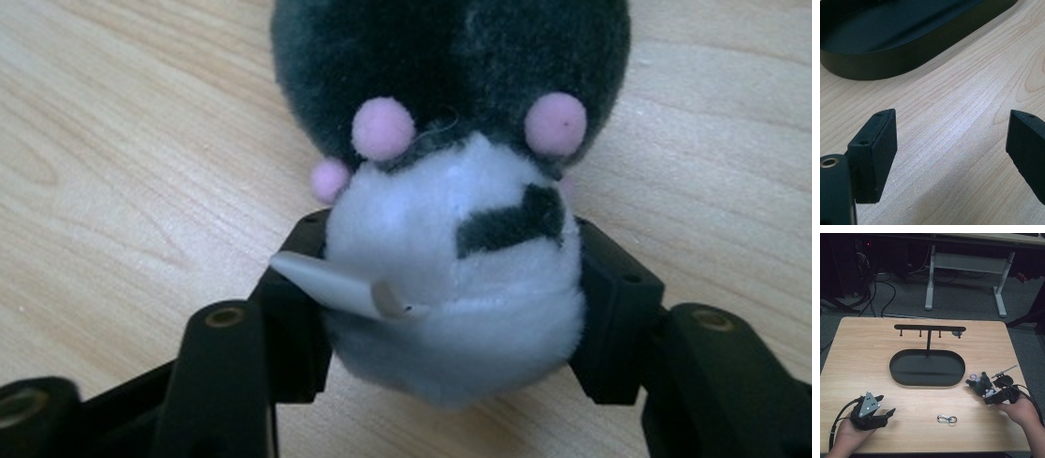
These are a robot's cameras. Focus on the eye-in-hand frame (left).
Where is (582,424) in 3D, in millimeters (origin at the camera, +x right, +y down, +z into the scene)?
(46, 52, 114)

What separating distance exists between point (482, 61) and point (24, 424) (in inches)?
2.93

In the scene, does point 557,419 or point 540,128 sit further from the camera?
point 557,419

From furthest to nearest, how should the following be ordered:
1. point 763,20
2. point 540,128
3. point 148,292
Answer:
point 148,292 > point 763,20 > point 540,128

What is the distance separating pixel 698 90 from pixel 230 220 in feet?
0.425

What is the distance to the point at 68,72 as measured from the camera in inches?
5.12

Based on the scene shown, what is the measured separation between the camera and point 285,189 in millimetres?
122

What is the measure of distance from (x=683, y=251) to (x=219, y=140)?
0.423ft

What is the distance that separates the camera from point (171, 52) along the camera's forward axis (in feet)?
0.413

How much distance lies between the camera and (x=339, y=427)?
12.2 cm

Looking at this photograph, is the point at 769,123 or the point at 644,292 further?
the point at 769,123

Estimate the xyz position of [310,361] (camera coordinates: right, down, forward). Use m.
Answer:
(-0.017, 0.024, 0.078)

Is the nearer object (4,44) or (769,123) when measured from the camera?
(769,123)

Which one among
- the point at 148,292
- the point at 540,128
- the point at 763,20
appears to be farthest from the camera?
the point at 148,292

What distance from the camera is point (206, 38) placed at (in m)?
0.125

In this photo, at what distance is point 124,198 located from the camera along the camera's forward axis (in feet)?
0.421

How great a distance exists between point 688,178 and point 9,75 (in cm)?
19.8

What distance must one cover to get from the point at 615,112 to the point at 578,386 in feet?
0.238

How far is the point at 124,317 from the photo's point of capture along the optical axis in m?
0.129

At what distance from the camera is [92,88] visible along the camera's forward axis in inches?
5.08

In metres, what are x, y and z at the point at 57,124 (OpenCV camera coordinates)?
(-0.106, -0.032, 0.131)

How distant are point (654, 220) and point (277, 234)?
101 mm

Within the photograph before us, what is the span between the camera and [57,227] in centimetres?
13.1
